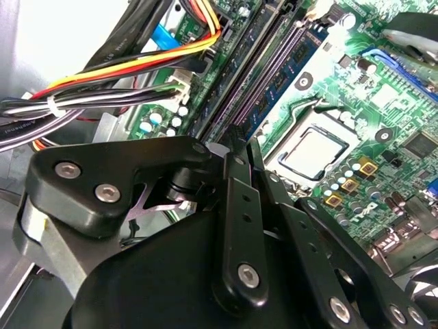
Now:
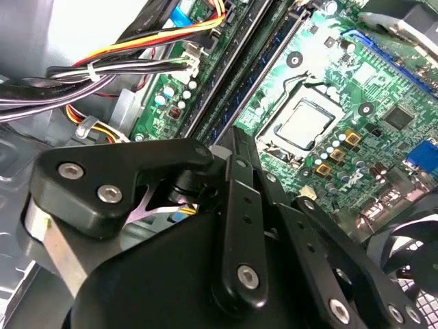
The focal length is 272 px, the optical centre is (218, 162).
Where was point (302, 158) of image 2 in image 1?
[310, 188]
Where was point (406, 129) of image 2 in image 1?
[430, 156]
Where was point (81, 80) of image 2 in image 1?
[42, 115]
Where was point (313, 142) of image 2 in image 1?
[323, 171]
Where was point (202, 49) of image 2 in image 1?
[193, 72]
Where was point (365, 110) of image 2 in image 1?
[383, 137]
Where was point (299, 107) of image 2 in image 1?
[307, 135]
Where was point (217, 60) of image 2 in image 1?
[212, 82]
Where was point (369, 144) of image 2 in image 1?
[386, 173]
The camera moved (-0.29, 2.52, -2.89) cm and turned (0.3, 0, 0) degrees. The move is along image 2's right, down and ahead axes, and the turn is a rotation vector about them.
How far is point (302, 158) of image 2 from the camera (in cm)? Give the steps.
In image 1: (310, 188)
Lens distortion: small
Corrected for the turn = (310, 188) rotated by (-0.3, 0, 0) degrees = (310, 189)
Parallax in y = 189 - 158 = 31 px
Pixels from centre = 189 - 162 = 27 px
Depth = (focal length * move down - pixels from centre * move ahead) / parallax = (272 * 2.52 - 27 * (-2.89)) / 31 = (685.44 - (-78.03)) / 31 = 763.47 / 31 = 24.6 cm
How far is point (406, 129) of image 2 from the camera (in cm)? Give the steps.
In image 1: (430, 156)
Lens distortion: small
Corrected for the turn = (430, 156) rotated by (-0.3, 0, 0) degrees = (430, 157)
Parallax in y = 157 - 129 = 28 px
Pixels from centre = 157 - 162 = -5 px
Depth = (focal length * move down - pixels from centre * move ahead) / parallax = (272 * 2.52 - (-5) * (-2.89)) / 28 = (685.44 - 14.45) / 28 = 670.99 / 28 = 24.0 cm
